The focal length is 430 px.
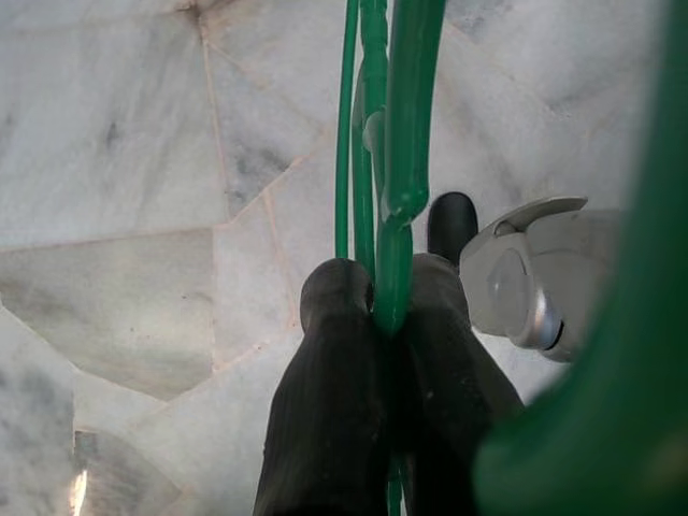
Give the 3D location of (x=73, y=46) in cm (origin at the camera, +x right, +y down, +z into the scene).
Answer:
(-39.6, -31.6, 62.9)

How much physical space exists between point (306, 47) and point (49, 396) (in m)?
0.681

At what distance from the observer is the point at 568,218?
23.8 cm

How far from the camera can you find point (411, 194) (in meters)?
0.062

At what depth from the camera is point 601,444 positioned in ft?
0.256

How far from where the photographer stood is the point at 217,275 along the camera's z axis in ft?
2.184

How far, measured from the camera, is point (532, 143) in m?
0.608

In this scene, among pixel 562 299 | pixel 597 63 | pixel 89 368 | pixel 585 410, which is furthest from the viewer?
pixel 89 368

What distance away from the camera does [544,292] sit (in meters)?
0.246

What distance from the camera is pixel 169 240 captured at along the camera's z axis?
658mm

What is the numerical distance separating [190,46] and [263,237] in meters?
0.293

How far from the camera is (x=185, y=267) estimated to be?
2.182 feet

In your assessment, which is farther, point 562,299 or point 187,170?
point 187,170

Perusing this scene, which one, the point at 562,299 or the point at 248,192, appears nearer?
the point at 562,299

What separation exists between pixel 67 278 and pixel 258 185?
342 millimetres

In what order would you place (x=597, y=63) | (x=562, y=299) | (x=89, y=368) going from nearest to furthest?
(x=562, y=299) → (x=597, y=63) → (x=89, y=368)

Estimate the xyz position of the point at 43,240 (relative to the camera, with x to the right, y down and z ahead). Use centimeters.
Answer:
(-46.9, -3.4, 67.2)

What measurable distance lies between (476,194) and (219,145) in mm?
379

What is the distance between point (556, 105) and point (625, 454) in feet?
2.075

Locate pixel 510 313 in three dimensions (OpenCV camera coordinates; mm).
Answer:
(107, 33, 277)

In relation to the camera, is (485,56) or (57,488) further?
(57,488)

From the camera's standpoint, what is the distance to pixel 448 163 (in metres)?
0.615

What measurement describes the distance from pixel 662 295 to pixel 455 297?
0.159ft
